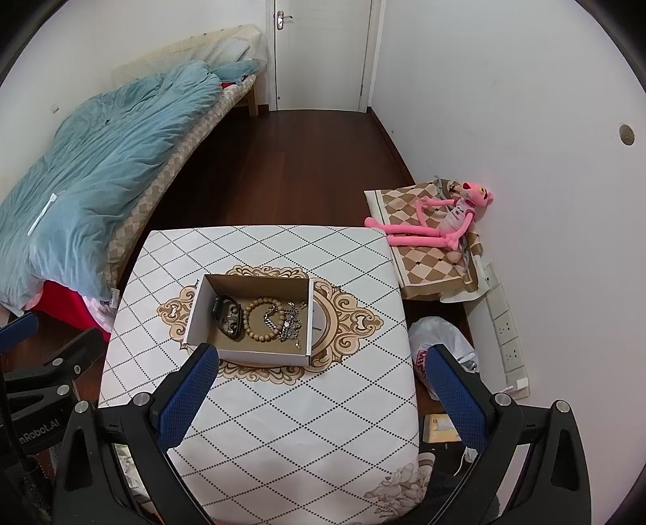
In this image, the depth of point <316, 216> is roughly 119.8 centimeters.
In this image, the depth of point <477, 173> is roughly 70.0 centimeters.
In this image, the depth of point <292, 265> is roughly 47.1 centimeters.
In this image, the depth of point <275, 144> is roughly 160.2 centimeters.
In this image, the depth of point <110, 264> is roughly 48.0 centimeters.
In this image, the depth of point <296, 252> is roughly 48.9 centimeters.
